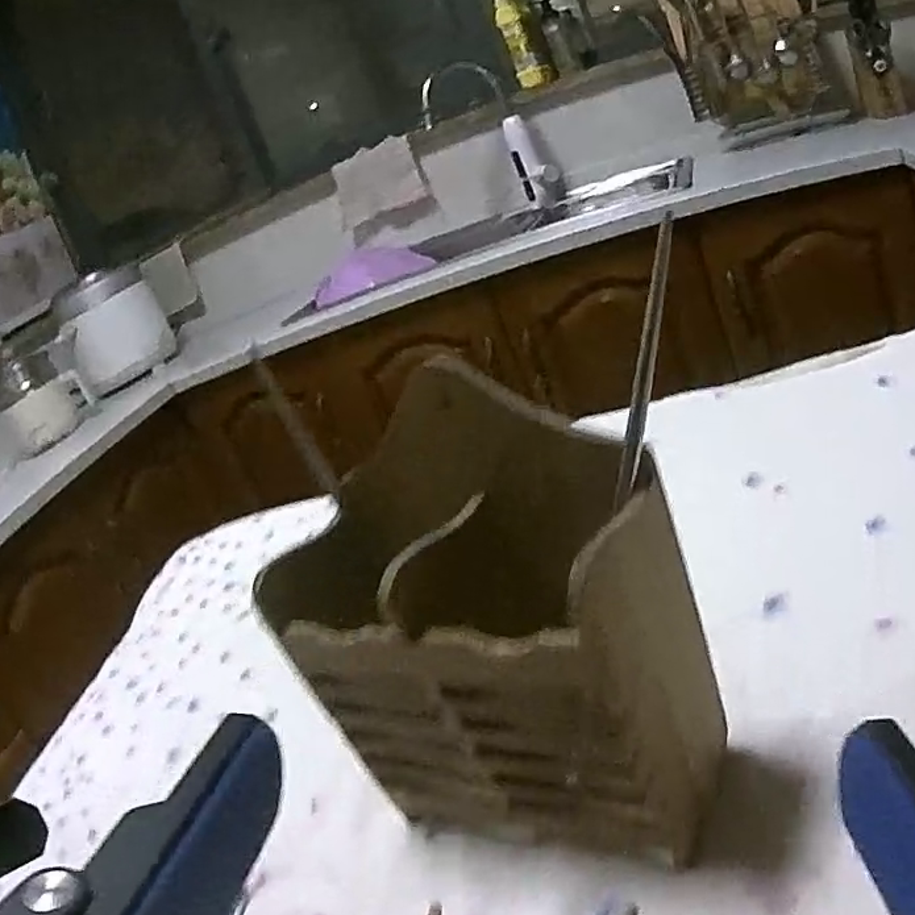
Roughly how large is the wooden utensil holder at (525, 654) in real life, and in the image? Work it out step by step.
Real size ≈ 18.1 cm
Edge pixels: (316, 535), (727, 726)
Size in pixels = √((727 − 316)² + (726 − 535)²) = 453 px
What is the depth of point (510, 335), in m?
1.353
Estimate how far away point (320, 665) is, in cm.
29.6
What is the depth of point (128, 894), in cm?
7.1
